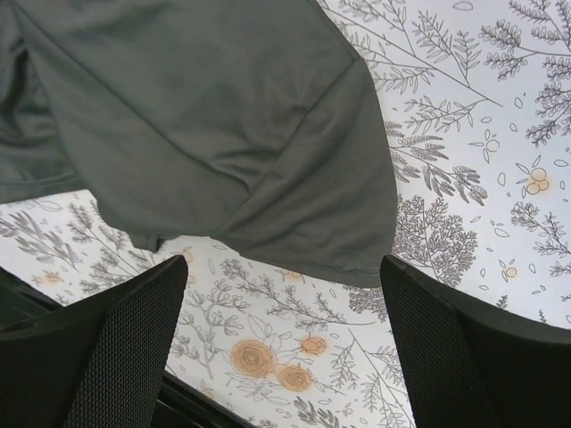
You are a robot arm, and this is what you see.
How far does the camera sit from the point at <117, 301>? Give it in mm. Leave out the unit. 93
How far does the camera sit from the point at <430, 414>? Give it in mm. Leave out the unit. 99
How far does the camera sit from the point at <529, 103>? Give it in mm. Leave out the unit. 220
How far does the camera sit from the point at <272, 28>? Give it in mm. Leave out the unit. 203
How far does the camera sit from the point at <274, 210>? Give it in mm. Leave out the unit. 232
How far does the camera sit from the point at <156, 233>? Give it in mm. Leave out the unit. 245
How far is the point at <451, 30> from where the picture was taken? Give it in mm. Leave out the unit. 214
